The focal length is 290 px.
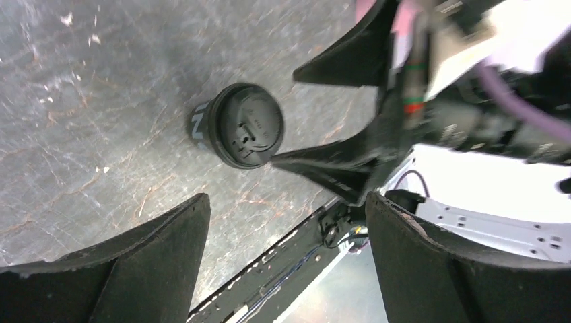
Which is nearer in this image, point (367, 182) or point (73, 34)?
point (367, 182)

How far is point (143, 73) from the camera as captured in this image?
315 millimetres

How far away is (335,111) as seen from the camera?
1.805 feet

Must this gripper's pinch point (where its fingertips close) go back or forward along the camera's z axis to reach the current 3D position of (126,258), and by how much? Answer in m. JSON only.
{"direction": "back", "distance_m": 0.076}

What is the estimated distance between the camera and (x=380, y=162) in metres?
0.160

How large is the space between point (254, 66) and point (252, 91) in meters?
0.141

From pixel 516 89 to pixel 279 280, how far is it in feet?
1.369

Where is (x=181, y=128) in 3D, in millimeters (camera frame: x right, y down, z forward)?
(-131, -40, 349)

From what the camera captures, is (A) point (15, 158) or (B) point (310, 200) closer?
(A) point (15, 158)

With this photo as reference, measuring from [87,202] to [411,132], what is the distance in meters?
0.304

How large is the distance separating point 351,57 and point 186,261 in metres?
0.198

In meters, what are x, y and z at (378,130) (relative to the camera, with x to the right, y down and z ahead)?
(0.046, -0.016, 0.151)

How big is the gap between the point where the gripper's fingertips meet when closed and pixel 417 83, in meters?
0.093

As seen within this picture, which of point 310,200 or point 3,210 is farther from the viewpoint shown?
point 310,200

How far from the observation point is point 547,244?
14.16 inches

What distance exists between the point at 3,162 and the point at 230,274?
0.280 m

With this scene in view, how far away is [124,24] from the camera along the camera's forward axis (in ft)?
0.981

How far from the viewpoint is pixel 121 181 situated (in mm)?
308

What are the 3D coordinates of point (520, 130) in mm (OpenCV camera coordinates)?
(137, -19, 172)

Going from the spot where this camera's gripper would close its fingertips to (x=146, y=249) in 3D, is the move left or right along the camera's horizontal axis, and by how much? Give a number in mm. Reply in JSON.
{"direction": "left", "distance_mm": 39}

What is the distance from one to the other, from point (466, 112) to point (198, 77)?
29.6 cm

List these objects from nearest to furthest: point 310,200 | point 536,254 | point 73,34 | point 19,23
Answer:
point 19,23
point 73,34
point 536,254
point 310,200

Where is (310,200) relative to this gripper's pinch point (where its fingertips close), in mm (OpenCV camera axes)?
(37, 49, 367)

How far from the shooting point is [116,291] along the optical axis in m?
0.069

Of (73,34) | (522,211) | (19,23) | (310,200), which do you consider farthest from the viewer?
(522,211)

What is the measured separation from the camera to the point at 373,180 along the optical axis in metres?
0.181

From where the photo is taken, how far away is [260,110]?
30.1 centimetres
